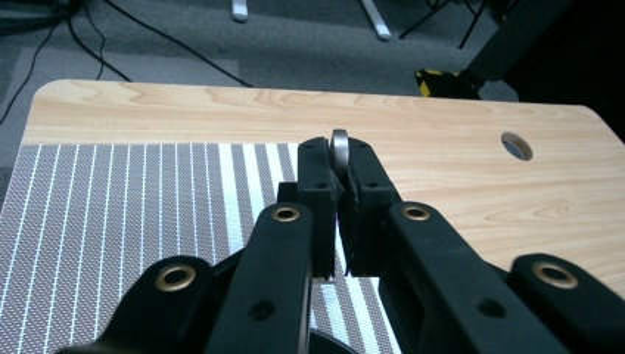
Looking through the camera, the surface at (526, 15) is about 4.0 ft away.
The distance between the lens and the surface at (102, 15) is 4.2 ft.
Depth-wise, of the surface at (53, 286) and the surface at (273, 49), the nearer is the surface at (53, 286).
